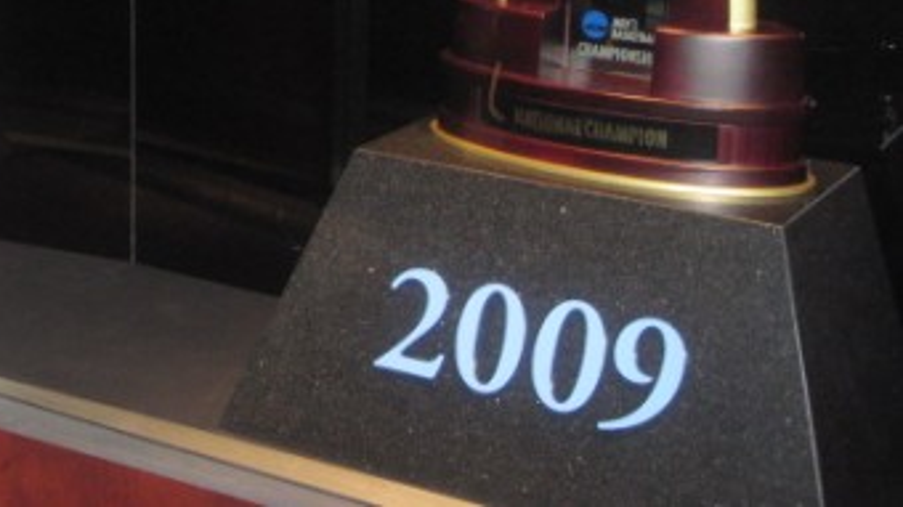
[INFO] the wooden trophy base near (633, 115) measured length: 0.3 m
[INFO] the 2009 number text near (556, 333) distance to camera: 2.8 m
